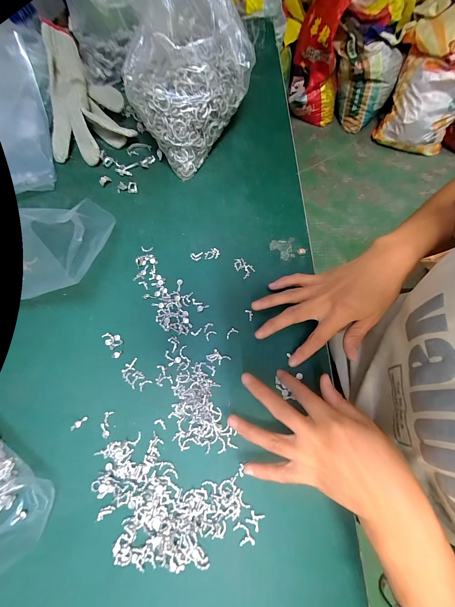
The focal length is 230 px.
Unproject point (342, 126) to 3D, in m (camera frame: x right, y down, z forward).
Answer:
(0.671, -1.038, 1.372)

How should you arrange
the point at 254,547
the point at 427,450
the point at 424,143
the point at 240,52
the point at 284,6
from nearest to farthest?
the point at 427,450, the point at 254,547, the point at 240,52, the point at 284,6, the point at 424,143

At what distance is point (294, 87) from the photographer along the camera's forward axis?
49.59 inches

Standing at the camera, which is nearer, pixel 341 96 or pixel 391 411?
pixel 391 411

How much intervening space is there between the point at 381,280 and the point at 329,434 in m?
0.156

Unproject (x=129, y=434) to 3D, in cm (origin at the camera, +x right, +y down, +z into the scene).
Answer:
(-10.5, 14.1, 25.2)

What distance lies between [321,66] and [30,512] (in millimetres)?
1792

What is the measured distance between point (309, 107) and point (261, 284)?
1572 millimetres

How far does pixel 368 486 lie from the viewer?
0.590ft

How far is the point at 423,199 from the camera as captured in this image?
1201 mm

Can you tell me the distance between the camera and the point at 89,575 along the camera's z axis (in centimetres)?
22.0

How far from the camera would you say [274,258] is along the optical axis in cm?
30.3

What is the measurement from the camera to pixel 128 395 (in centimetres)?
26.2

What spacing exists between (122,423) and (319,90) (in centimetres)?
175.9

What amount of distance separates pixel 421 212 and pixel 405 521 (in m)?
0.310

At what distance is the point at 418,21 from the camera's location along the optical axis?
105.5 cm

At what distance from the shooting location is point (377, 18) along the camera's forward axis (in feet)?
3.488

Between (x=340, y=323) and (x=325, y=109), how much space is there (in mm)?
1646

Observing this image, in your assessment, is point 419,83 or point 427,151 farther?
point 427,151

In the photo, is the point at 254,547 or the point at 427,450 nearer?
the point at 427,450

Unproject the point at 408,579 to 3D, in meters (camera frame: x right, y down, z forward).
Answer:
(0.127, 0.194, 0.165)

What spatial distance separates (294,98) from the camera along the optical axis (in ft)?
4.284

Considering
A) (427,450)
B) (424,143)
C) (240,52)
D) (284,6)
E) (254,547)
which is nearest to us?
(427,450)
